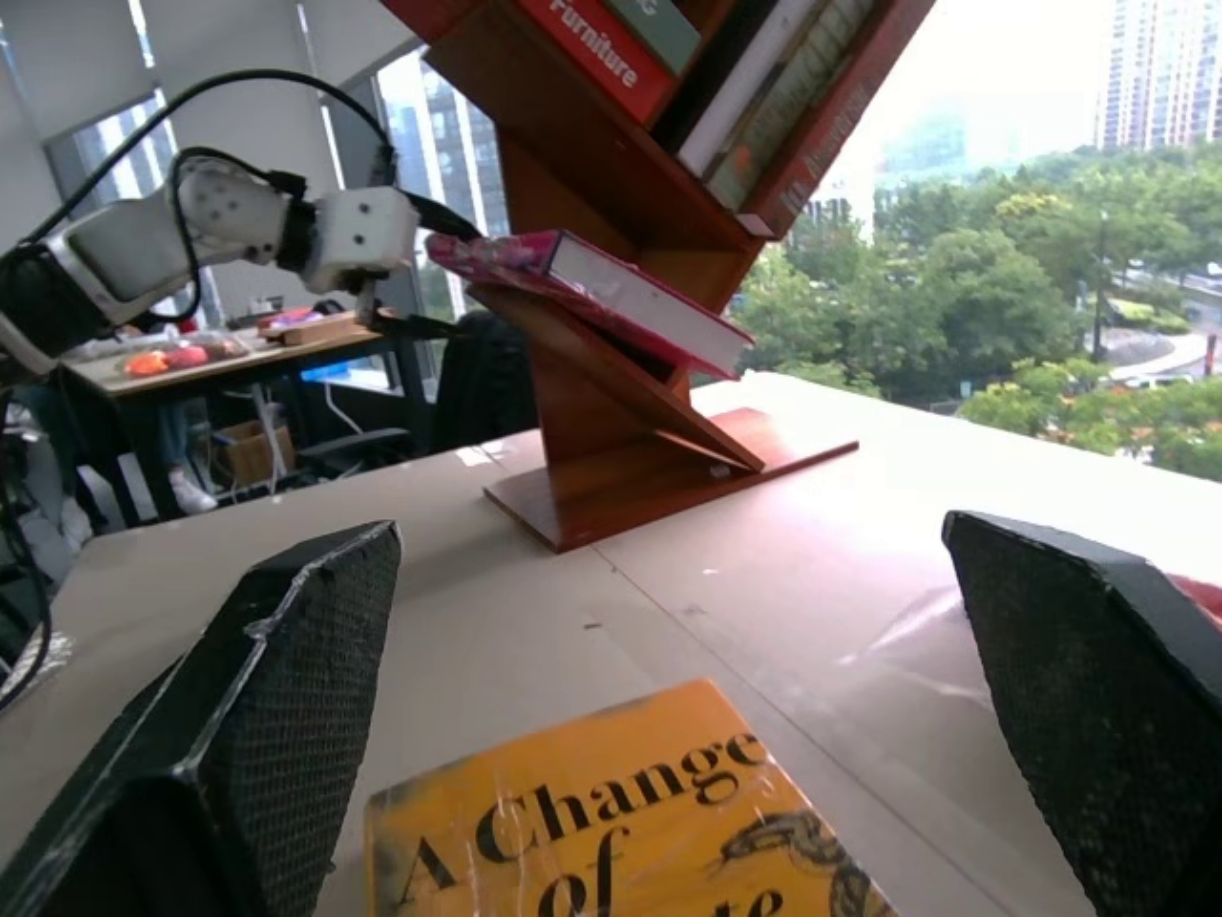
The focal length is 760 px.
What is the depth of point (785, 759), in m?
0.304
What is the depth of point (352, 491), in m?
0.716
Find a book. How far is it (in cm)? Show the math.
Location: (646, 807)
Opposite edges: (371, 798), (804, 798)
Span in pixels = 804 − 371 = 433 px
True span ≈ 16.1 cm
Distance = focal length × true span / span in pixels = 760 × 16.1 / 433 = 28.3 cm
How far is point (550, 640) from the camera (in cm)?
42.0
